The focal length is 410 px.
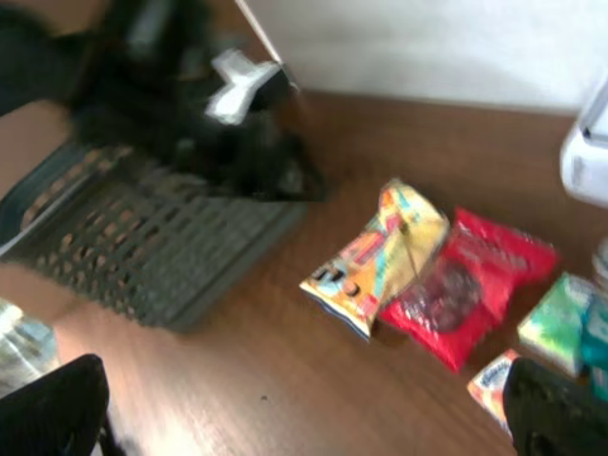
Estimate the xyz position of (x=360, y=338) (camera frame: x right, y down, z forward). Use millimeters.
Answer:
(66, 129, 481)

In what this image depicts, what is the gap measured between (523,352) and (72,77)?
43.4cm

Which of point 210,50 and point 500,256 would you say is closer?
point 210,50

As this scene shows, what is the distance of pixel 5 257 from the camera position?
0.489m

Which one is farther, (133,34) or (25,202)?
(25,202)

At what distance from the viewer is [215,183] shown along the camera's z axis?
0.353 m

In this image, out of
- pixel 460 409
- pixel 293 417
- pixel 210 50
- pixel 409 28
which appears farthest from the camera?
pixel 409 28

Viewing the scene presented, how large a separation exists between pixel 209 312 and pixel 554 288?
473 millimetres

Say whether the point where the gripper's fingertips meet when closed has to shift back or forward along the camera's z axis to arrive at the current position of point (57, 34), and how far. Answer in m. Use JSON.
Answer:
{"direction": "forward", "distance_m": 0.169}

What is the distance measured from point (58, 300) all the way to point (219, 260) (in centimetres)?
52.0

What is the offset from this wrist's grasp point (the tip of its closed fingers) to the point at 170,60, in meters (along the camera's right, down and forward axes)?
(-0.100, -0.160, 0.211)

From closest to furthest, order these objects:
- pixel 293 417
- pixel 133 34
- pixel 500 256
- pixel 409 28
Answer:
pixel 133 34, pixel 500 256, pixel 293 417, pixel 409 28

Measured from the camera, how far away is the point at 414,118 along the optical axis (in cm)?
72.9

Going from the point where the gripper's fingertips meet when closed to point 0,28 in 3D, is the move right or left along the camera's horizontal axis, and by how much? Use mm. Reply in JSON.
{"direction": "left", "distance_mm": 182}

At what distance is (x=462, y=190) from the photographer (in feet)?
1.829

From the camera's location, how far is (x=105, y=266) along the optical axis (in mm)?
548

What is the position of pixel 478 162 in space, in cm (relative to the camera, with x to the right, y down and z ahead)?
(24.7, -9.2, 57.9)

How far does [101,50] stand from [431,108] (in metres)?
0.582

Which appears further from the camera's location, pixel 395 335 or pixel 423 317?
pixel 395 335

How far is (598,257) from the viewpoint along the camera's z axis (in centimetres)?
22.8

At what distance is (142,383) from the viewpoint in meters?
0.616

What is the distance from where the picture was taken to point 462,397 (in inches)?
15.09

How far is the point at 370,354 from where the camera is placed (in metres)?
0.461

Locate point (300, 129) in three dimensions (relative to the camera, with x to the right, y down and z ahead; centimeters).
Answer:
(-0.6, -22.0, 92.3)

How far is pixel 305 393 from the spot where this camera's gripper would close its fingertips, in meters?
0.404

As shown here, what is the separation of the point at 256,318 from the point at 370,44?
53.3 centimetres

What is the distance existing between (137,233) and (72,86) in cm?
30.6
